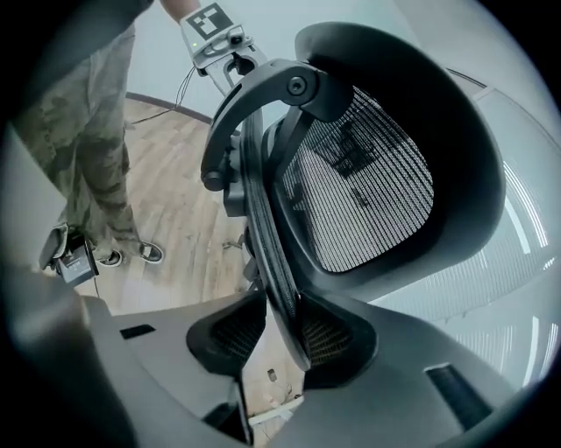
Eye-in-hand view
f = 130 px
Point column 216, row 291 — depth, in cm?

Around 77.7 centimetres.

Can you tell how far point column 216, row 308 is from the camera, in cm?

Somewhere near 6.2 centimetres.

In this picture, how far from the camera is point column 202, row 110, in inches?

The camera is 48.4 inches from point column 202, row 110.

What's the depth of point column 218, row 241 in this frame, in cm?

The camera is 93.5 centimetres from point column 218, row 241.

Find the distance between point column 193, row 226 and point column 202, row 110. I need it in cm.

It comes to 154.6 centimetres.

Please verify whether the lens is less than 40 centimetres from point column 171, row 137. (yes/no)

No.

